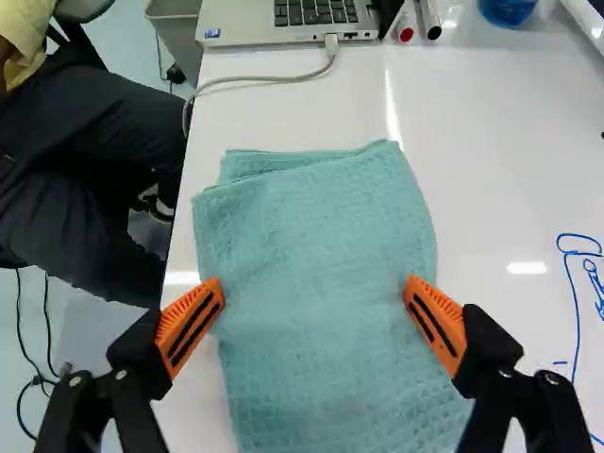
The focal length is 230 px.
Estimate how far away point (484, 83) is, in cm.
25.5
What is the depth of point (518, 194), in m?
0.207
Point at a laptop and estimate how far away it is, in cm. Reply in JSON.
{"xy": [293, 20], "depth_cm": 27.6}
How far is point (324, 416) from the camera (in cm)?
14.3
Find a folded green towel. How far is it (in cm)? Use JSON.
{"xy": [321, 236], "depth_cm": 17.9}
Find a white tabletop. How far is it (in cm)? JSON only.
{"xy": [499, 142], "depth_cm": 22.7}
